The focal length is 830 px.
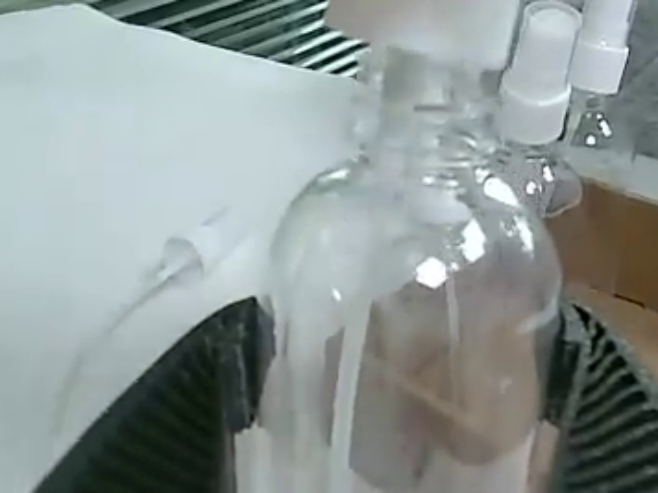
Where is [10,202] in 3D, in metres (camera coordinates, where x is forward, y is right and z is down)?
(0.458, -0.166, -0.024)

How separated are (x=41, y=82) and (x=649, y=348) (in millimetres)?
456

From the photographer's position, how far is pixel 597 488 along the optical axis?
3.53 inches

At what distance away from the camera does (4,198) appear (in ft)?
1.518

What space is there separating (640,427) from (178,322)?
28.5cm

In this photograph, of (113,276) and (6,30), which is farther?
(6,30)

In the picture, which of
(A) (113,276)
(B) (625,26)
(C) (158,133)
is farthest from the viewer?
(C) (158,133)

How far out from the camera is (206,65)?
2.031 ft

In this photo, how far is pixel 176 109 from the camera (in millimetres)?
554

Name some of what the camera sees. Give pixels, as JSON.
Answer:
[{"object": "upright bottle", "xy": [411, 316]}]

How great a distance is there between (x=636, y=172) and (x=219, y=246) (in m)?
0.235

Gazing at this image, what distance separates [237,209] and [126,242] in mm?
58

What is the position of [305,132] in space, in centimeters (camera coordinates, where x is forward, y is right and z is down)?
(51.8, -1.4, -7.1)

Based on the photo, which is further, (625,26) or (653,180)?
(653,180)

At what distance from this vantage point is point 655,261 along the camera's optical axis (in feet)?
1.075

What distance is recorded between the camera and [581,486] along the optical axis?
0.090 metres

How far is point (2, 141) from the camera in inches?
20.56

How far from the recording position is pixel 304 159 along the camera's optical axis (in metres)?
0.486
